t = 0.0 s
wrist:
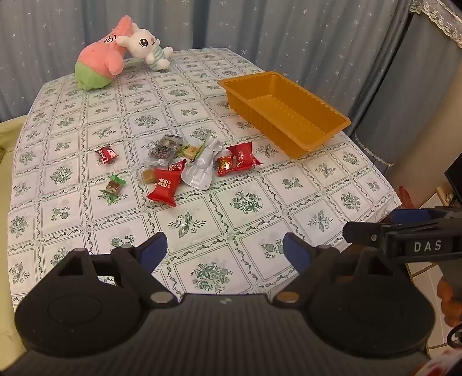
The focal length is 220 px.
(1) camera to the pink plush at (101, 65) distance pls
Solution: 44.5 cm.
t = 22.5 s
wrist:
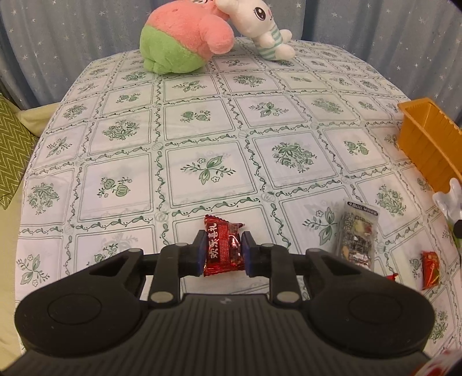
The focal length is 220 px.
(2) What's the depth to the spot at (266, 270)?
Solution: 9.6 cm.
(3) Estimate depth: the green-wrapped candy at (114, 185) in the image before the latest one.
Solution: 31.7 cm.
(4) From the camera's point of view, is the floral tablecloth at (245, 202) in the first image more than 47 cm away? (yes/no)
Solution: No.
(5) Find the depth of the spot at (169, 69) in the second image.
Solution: 31.8 cm.
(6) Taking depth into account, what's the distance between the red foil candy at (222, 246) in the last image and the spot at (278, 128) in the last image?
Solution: 17.4 cm.
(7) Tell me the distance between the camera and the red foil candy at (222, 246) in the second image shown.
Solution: 15.1 cm.
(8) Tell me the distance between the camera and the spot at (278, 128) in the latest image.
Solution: 26.2 cm.
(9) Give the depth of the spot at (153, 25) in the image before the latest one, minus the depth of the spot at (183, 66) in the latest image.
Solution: 38.5 cm.
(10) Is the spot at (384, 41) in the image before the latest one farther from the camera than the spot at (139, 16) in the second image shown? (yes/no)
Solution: Yes.
